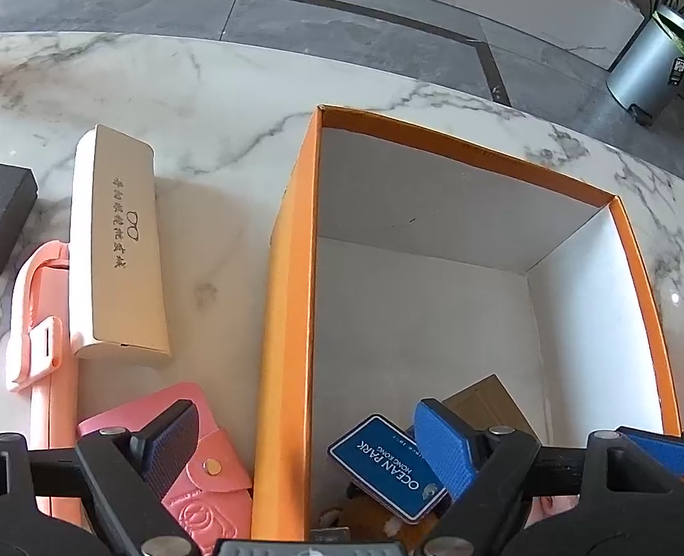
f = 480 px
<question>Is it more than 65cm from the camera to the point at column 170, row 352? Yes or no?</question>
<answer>no</answer>
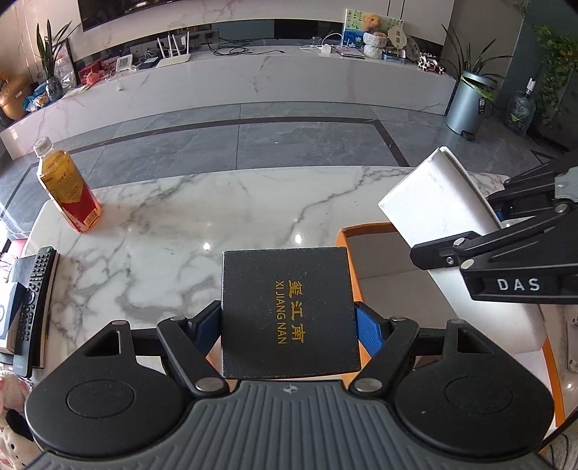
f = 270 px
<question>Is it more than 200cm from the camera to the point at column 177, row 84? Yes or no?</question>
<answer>no</answer>
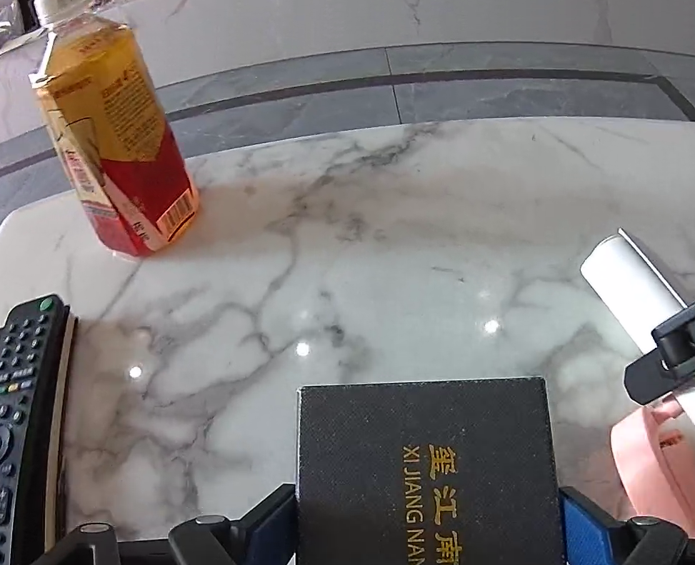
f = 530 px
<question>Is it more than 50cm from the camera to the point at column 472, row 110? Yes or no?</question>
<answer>yes</answer>
